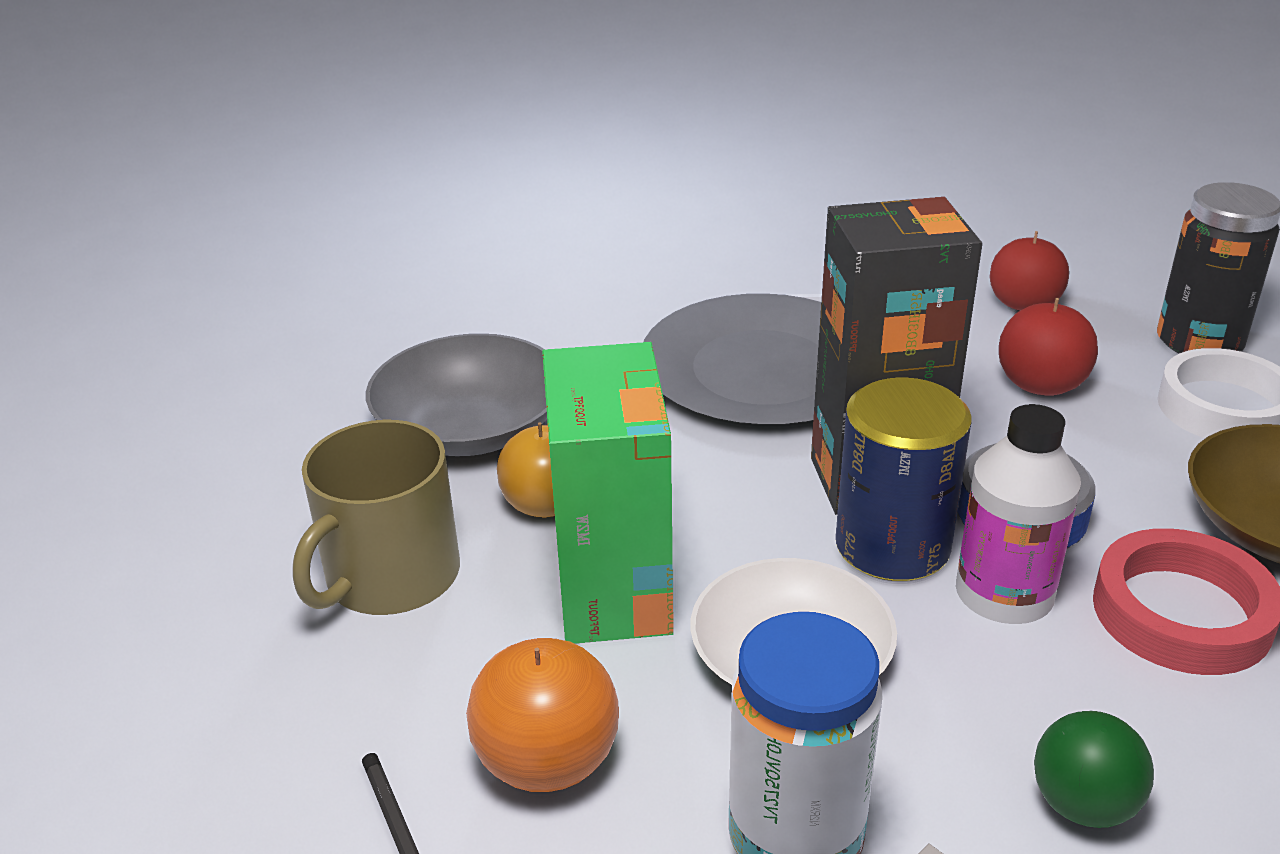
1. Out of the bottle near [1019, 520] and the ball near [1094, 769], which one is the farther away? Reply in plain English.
Between the ball near [1094, 769] and the bottle near [1019, 520], the one that lies farther from the camera is the bottle.
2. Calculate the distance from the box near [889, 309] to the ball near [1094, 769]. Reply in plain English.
The distance of the box near [889, 309] from the ball near [1094, 769] is about 11.4in.
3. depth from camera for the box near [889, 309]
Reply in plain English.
The photo places the box near [889, 309] at a depth of 29.8in.
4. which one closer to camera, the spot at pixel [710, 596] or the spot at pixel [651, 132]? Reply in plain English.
In the depth comparison of the spot at pixel [710, 596] and the spot at pixel [651, 132], the closer one is the spot at pixel [710, 596].
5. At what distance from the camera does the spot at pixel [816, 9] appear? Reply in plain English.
Seen from the camera, the spot at pixel [816, 9] lies at a depth of 69.4in.
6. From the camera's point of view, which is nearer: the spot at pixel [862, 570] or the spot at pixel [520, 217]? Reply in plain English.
Of the spot at pixel [862, 570] and the spot at pixel [520, 217], the one in front from the camera's view is the spot at pixel [862, 570].
